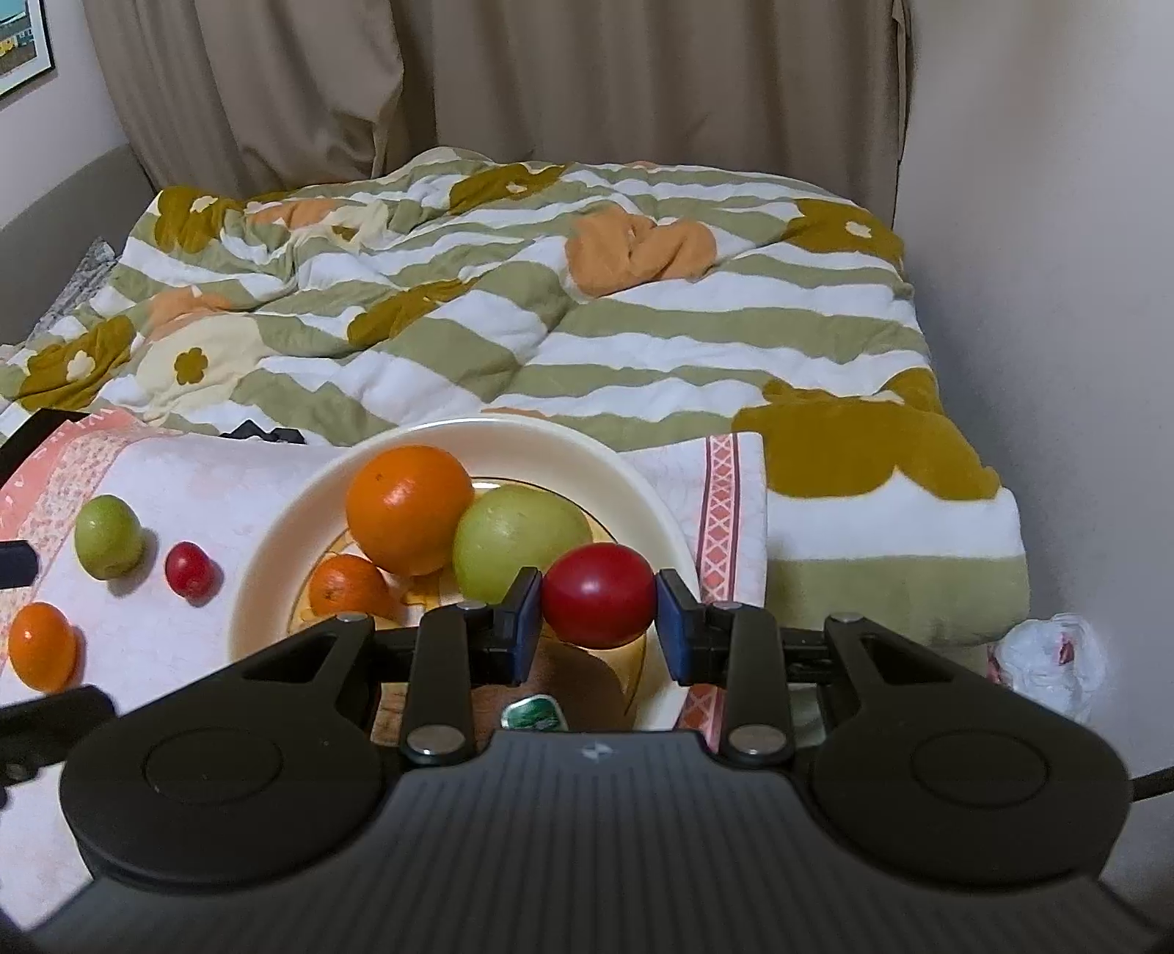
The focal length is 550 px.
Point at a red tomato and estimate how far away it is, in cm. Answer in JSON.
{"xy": [601, 588], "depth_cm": 13.0}
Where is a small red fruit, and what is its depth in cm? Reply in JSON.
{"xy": [189, 571], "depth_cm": 23.1}
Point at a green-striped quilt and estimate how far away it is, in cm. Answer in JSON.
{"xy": [637, 306], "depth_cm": 70.6}
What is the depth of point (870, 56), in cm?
80.2
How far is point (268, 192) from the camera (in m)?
1.197
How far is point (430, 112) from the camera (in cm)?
111.1
